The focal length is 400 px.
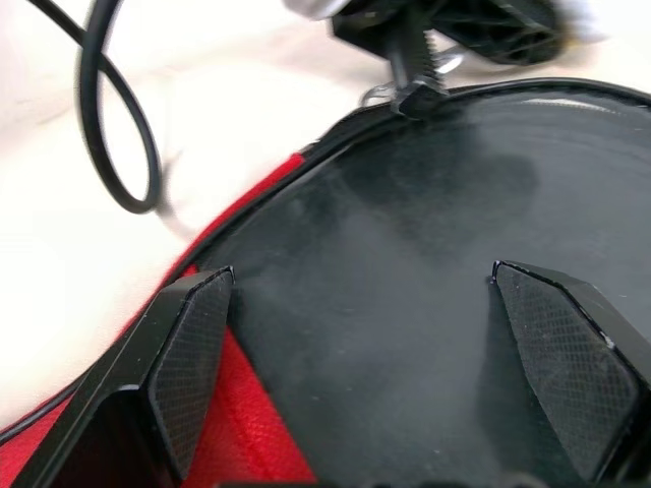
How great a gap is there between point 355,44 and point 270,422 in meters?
0.12

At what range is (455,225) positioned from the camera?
0.383 feet

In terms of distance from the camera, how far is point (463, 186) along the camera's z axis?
12.4cm

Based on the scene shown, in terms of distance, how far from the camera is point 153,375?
6.0cm

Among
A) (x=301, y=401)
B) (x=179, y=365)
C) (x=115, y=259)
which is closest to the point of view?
(x=179, y=365)

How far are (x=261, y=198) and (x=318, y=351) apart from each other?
0.05 meters

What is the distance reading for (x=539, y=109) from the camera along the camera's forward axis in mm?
133

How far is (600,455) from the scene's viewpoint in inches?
2.51

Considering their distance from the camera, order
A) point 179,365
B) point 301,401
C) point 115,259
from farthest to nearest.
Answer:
point 115,259 → point 301,401 → point 179,365

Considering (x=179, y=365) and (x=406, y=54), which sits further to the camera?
(x=406, y=54)

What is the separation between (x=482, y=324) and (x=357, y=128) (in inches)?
2.91

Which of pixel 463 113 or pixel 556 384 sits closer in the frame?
pixel 556 384

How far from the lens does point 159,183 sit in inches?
5.75

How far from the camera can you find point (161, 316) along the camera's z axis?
7.0cm

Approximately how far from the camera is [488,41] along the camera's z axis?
0.14 meters

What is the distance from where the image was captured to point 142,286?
12.1 centimetres

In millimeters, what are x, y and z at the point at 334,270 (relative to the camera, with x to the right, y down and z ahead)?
(4, 7, 112)

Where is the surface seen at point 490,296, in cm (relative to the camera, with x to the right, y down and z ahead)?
(4.4, 1.4, 10.3)

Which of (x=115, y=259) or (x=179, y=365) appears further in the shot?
(x=115, y=259)

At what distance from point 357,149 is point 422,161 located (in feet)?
0.07

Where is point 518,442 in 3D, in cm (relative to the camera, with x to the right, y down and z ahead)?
(4.2, 4.2, 8.4)

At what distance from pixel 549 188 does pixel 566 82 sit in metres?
0.04
